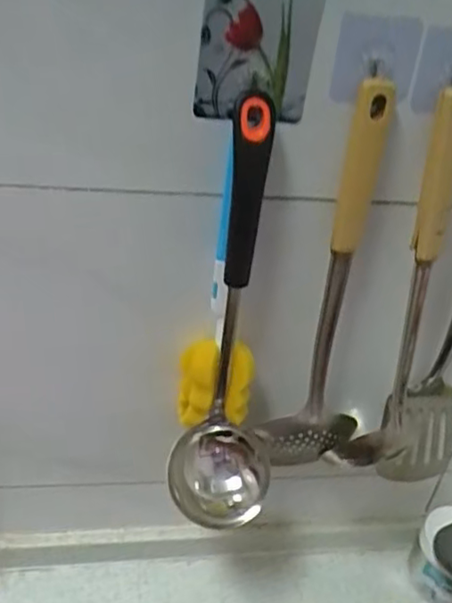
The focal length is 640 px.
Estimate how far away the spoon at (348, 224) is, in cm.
48.9
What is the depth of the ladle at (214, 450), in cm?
46.6
